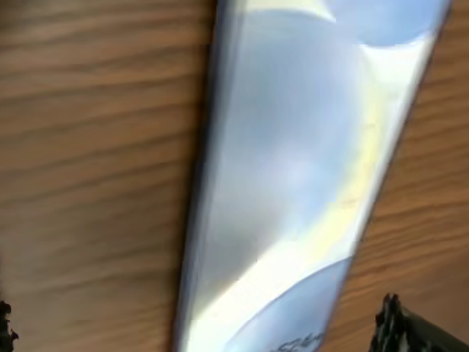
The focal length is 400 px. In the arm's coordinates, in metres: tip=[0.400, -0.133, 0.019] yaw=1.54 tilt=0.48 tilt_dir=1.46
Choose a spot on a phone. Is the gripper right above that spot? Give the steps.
Phone: at (328, 28)
Spot straight below the gripper: (131, 260)
Gap right in the picture: about 0.054 m
Gap up in the picture: about 0.063 m
Picture right, in the arm's axes = (cos(yaw), sin(yaw)) = (cos(1.54), sin(1.54)) = (0.031, 1.000)
Picture up, in the arm's axes = (-sin(yaw), cos(yaw)) = (-1.000, 0.031)
Move = gap right * picture right + gap up * picture up = 0.054 * (0.031, 1.000) + 0.063 * (-1.000, 0.031) = (-0.061, 0.056) m
Goal = tip + move = (0.400, -0.133) + (-0.061, 0.056) = (0.339, -0.077) m
Length of the move = sqrt((-0.061)^2 + 0.056^2) = 0.083 m
Lined up (within 0.02 m)? 0.083 >= 0.02, so no
